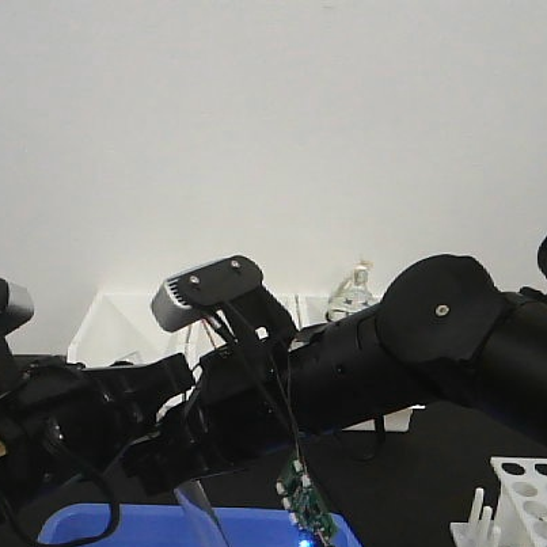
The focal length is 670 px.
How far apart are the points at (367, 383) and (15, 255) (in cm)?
82.6
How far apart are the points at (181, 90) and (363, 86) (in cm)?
25.3
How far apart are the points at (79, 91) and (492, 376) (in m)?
0.81
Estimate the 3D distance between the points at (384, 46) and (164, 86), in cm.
30.5
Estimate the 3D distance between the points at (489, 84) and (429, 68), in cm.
8.7
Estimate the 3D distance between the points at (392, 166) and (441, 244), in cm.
14.5
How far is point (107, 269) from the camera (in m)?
1.04
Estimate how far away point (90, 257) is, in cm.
102.8
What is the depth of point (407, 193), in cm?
98.4
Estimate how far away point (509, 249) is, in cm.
102.8
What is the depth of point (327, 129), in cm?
95.0
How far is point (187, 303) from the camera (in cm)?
35.6
